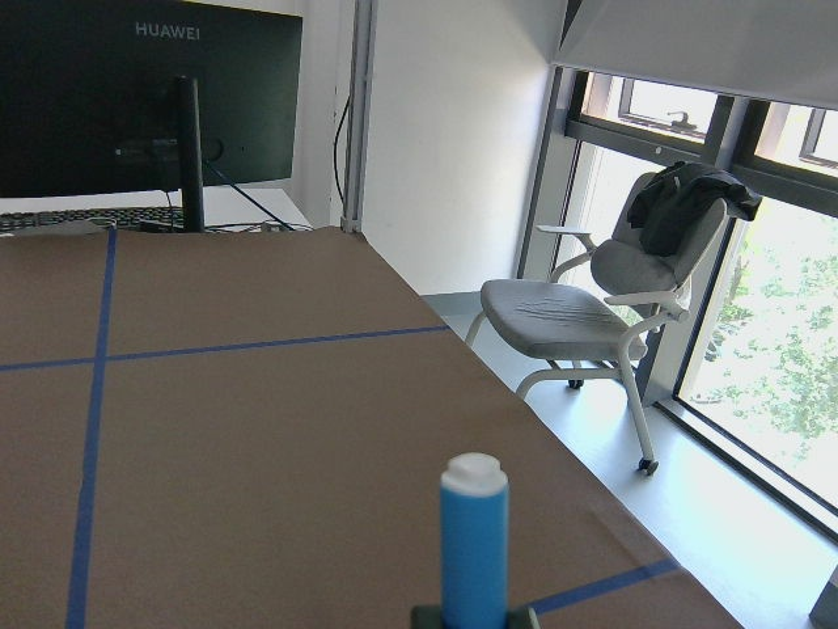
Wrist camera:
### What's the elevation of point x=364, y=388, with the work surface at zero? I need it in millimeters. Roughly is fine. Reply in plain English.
Its height is 0 mm.

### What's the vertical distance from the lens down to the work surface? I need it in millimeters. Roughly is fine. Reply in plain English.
The camera is at 340 mm.

